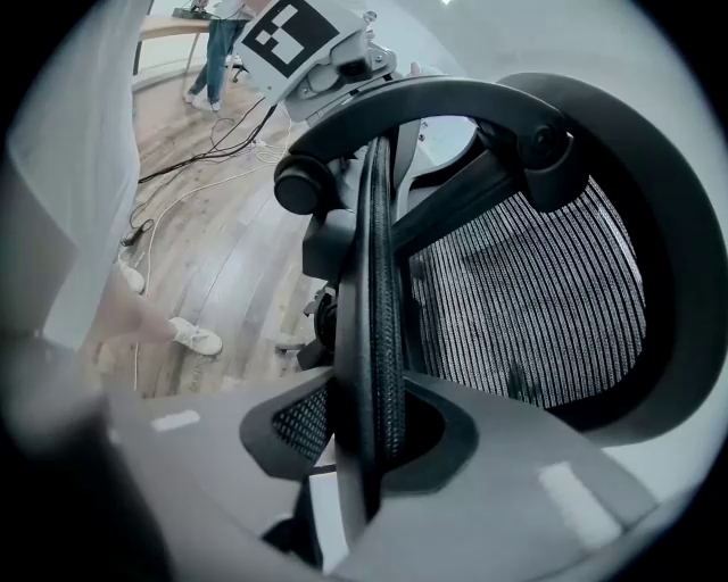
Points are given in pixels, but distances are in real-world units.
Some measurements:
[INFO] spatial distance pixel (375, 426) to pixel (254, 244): 121.1cm
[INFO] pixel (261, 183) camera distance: 110.7cm
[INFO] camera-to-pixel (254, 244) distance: 97.6cm
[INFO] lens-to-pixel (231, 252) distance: 86.3cm
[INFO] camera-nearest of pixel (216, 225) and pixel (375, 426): pixel (375, 426)
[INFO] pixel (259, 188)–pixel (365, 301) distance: 150.9cm
